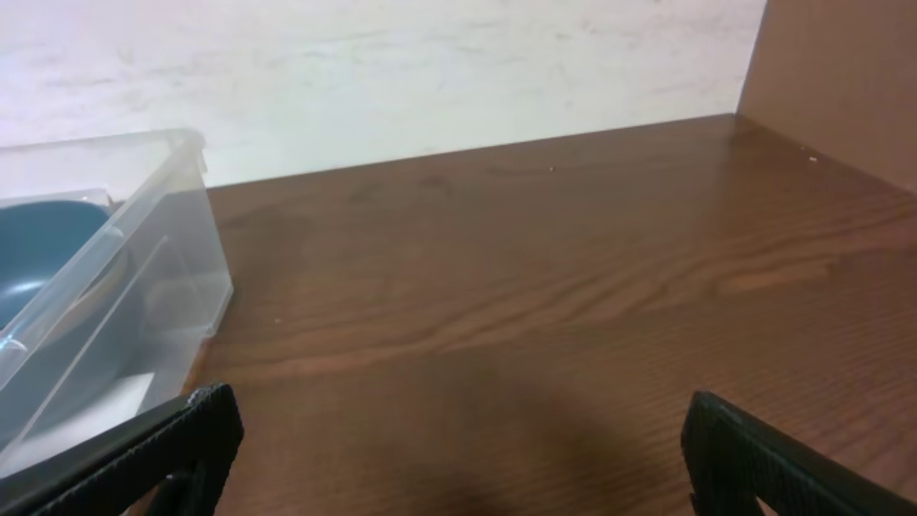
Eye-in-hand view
My fingers vs the container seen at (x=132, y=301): how far apart, left to right in inches? -> 7.2 inches to the left
How far from the camera would you say the container is in inches? -> Approximately 10.2 inches
